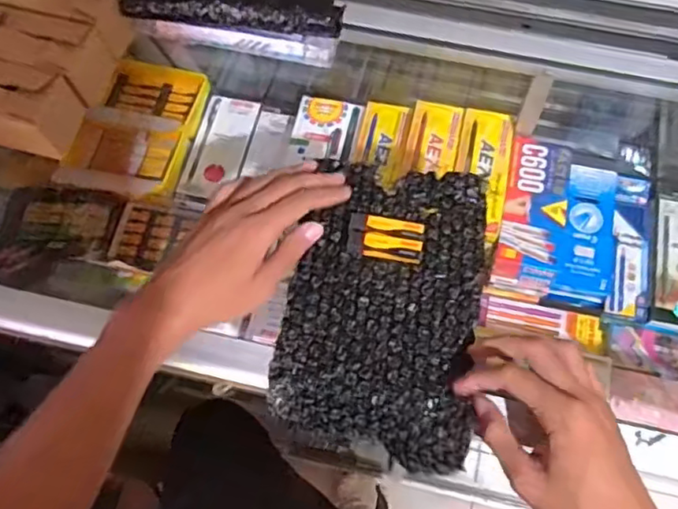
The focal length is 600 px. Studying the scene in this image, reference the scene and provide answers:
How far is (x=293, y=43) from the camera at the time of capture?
552mm

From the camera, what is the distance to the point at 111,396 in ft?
1.37

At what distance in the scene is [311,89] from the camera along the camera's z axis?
0.75 meters

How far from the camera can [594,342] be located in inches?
26.06

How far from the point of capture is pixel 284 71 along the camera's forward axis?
0.77 meters

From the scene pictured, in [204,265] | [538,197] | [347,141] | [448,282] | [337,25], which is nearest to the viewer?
[204,265]

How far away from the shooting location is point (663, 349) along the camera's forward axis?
645 mm

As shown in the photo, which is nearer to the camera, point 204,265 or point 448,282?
point 204,265

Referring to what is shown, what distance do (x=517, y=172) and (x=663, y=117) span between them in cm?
25.2

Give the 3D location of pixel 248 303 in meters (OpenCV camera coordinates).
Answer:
(-0.065, 0.035, 0.452)

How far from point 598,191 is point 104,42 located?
54.6 cm

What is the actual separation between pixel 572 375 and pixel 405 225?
0.17 metres

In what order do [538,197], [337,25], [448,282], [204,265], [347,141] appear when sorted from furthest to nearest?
[347,141] → [538,197] → [337,25] → [448,282] → [204,265]

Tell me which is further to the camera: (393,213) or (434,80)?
(434,80)

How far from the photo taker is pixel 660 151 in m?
0.73

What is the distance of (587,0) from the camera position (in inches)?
35.95

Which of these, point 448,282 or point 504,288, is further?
point 504,288

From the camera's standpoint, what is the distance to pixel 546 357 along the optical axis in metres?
0.41

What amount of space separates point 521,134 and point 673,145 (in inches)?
9.14

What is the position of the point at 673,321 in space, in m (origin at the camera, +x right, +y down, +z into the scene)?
(0.376, 0.075, 0.651)

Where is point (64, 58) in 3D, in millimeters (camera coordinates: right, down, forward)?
(-225, -162, 513)

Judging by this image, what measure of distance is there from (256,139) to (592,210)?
1.365 ft

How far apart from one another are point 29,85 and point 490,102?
471 mm
